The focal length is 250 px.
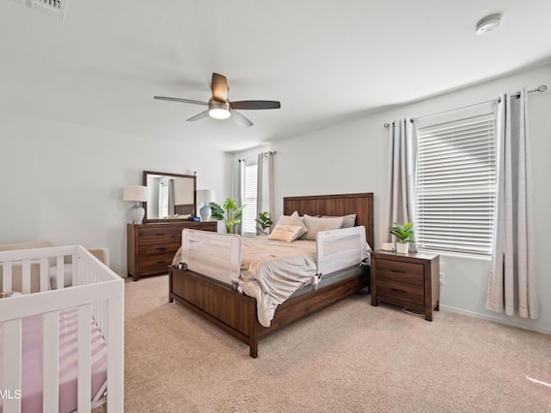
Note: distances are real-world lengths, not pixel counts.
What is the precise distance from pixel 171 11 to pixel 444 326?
361cm

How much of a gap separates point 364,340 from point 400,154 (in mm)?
2287

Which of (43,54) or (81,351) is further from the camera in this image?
(43,54)

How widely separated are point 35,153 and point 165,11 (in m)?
3.34

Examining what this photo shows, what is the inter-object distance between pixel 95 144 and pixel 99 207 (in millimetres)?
1042

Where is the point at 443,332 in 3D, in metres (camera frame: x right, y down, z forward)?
(1.59, 1.20, 2.50)

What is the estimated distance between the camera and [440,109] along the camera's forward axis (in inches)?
124

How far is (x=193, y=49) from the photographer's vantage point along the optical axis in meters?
2.09

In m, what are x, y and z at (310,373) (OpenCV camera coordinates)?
(0.25, 1.20, 1.82)

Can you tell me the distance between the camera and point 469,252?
9.75ft

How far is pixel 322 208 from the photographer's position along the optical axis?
13.9 ft

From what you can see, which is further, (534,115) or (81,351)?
(534,115)

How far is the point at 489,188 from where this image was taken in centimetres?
284

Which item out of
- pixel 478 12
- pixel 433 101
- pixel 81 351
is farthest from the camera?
pixel 433 101

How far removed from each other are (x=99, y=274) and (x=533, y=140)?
3752 millimetres

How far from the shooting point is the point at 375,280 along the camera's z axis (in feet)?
10.2

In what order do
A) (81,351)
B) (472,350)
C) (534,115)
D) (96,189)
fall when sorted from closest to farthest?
(81,351) → (472,350) → (534,115) → (96,189)

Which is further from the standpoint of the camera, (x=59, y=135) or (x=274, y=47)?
(x=59, y=135)

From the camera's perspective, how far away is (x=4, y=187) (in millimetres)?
3262

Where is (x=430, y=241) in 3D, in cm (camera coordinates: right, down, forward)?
(191, 44, 325)

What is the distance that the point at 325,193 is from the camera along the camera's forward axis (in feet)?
14.0

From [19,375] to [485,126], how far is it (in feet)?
13.2

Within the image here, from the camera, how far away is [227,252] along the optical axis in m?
2.32
